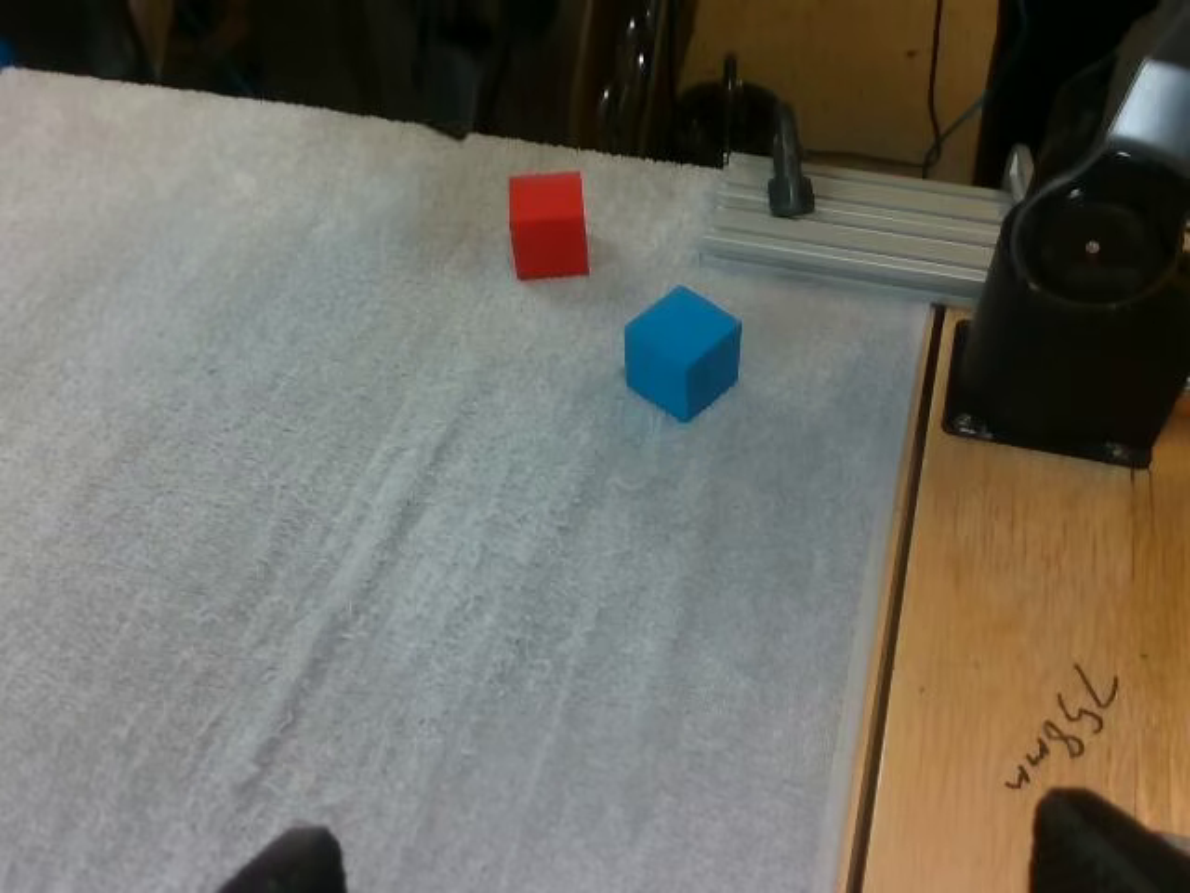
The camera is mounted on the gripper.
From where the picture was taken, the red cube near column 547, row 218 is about 0.556 m away.
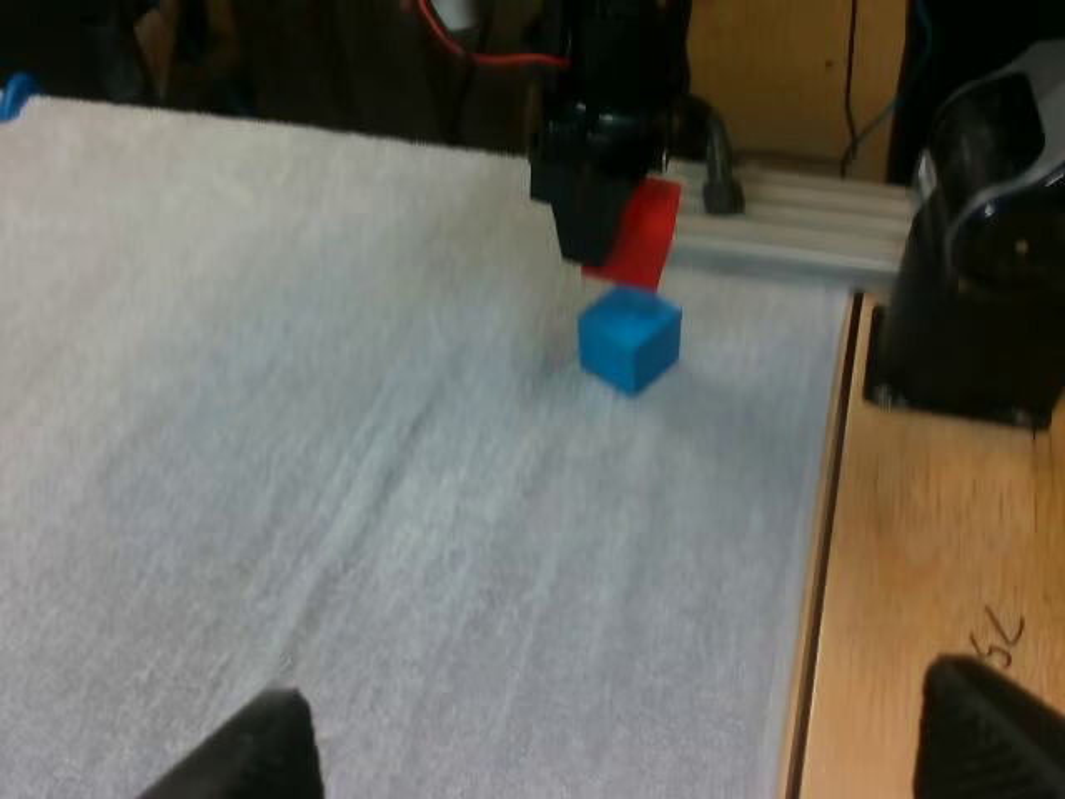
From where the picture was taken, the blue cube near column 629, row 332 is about 0.519 m away.
